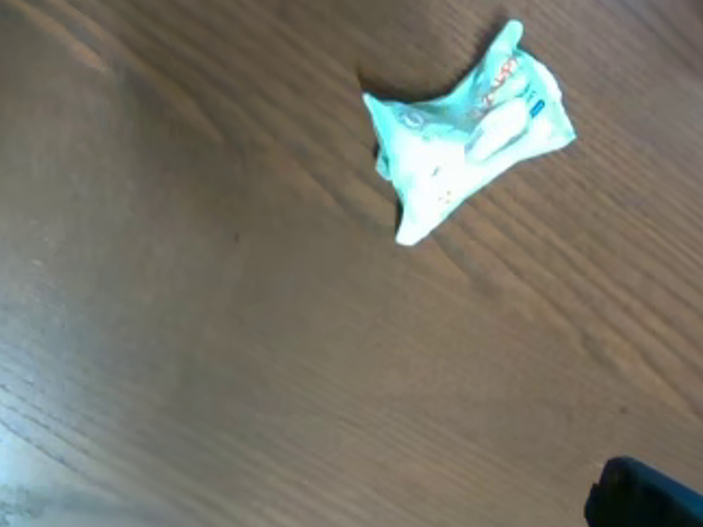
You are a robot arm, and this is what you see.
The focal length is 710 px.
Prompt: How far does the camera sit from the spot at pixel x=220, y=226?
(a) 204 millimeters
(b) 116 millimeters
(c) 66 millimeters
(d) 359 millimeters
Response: d

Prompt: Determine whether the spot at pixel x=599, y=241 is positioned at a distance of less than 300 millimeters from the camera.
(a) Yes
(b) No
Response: b

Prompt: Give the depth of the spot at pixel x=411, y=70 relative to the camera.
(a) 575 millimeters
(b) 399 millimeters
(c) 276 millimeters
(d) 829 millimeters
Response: b

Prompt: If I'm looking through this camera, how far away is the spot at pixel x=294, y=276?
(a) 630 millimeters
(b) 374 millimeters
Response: b

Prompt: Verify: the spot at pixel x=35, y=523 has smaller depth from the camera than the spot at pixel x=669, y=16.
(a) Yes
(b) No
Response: a

